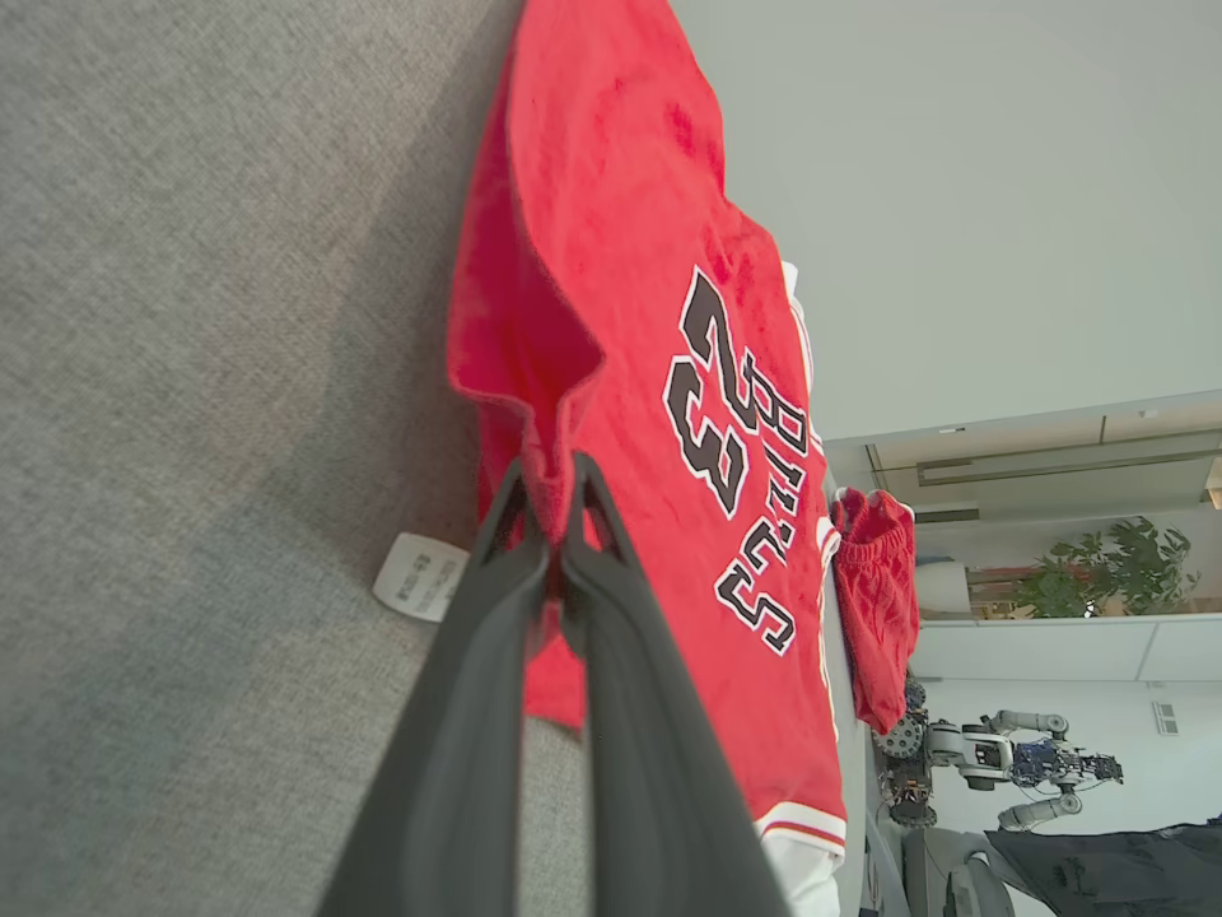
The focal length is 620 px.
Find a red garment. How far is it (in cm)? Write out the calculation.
Position in the image: (873, 568)
Opposite edges: (870, 495), (884, 732)
Size in the image = √((884 − 870)² + (732 − 495)²) = 237 px
True size ≈ 19.0 cm
Distance from the camera = focal length × true size ÷ size in the image = 620 × 19.0 ÷ 237 = 49.7 cm
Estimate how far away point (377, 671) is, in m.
0.135
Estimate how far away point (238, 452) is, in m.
0.111
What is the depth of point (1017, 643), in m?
2.514
